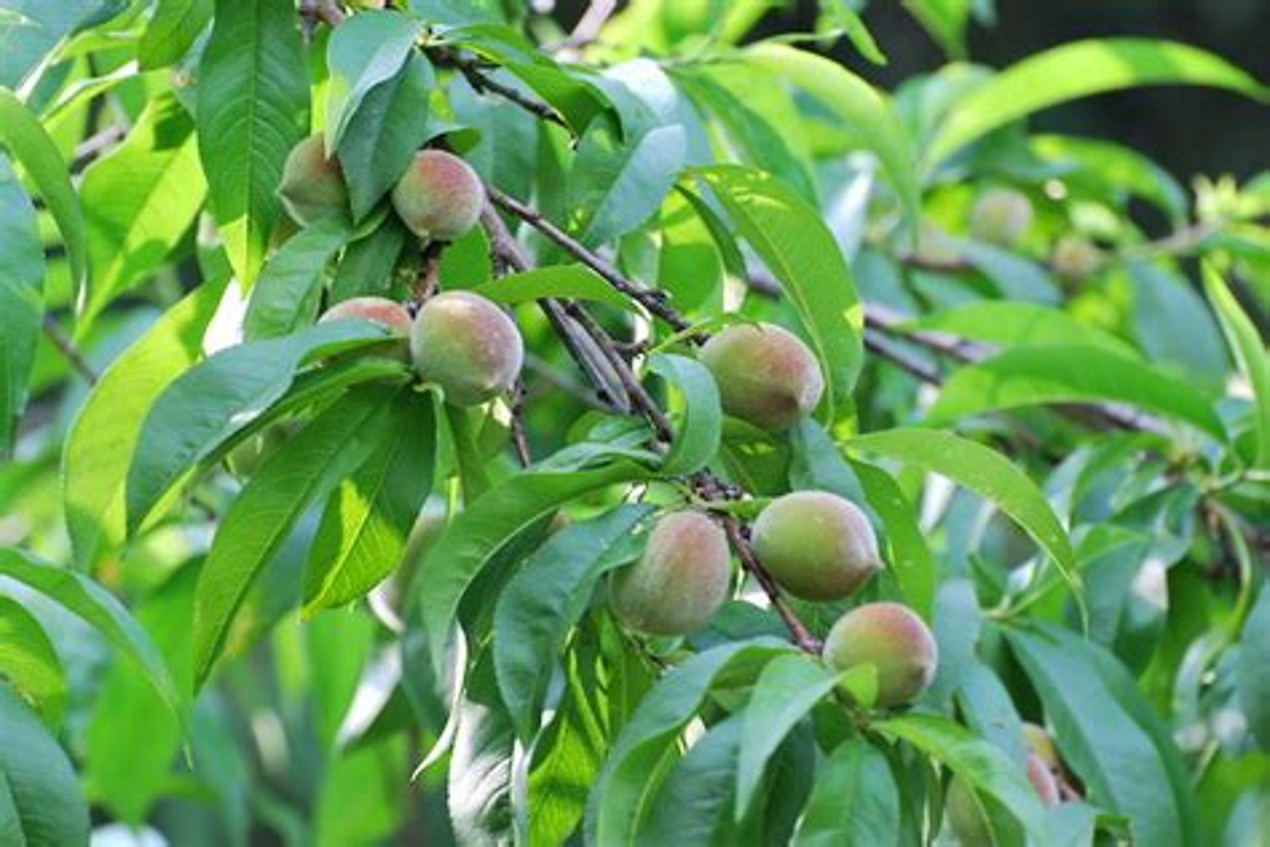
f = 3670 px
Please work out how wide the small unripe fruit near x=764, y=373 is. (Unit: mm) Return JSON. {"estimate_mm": 38}
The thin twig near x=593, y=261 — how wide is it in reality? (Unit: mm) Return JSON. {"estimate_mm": 5}
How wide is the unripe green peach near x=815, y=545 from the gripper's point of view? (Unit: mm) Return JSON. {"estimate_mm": 32}
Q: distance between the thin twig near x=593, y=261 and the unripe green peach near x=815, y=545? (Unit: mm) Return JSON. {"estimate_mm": 166}
